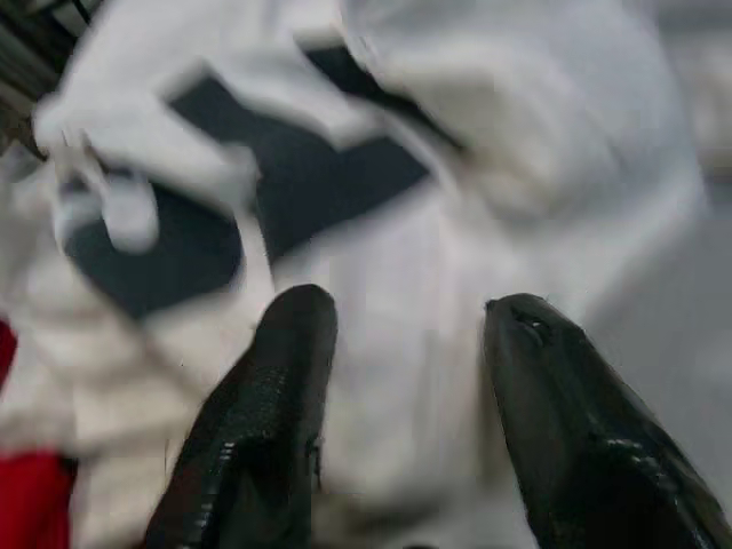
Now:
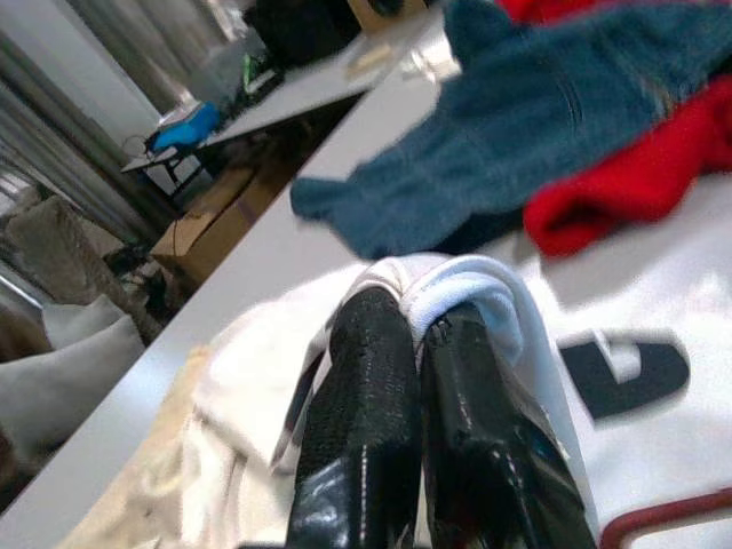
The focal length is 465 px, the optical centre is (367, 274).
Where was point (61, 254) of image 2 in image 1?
out of view
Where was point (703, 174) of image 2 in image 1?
out of view
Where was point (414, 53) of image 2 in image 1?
out of view
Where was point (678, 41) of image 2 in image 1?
out of view
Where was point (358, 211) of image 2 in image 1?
out of view
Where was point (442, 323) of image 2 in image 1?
on the gripper
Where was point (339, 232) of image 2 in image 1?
out of view
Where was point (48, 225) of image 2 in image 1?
out of view
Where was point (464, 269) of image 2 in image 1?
moved
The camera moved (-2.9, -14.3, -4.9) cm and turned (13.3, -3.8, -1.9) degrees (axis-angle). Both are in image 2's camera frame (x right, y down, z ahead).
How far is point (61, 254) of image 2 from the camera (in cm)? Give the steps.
Same point in image 1: out of view, so can't triangulate
Depth by eye ≈ 122.3 cm
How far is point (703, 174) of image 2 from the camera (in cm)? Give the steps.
Same point in image 1: out of view, so can't triangulate
Depth by eye ≈ 36.3 cm
